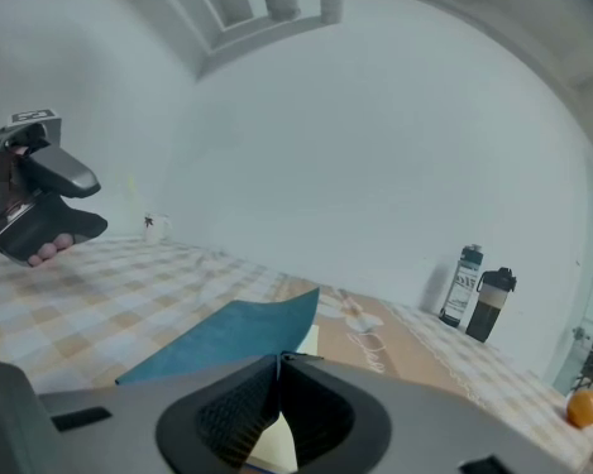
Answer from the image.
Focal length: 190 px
What's the depth to the spot at (392, 276)?
59.1 cm
Camera-to-spot at (106, 195) range?
41.3 cm
Which one is more distant from the lens: the spot at (446, 279) or the spot at (115, 247)?
the spot at (446, 279)
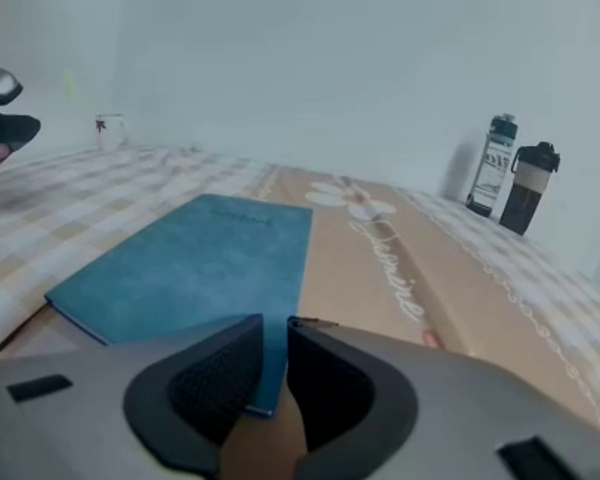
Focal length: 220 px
What's the depth to the spot at (285, 52)?
42.5 cm
Camera-to-spot at (417, 31) range?
38.7 cm
Which one is more distant from the lens: the spot at (373, 170) or the spot at (438, 210)?
the spot at (373, 170)
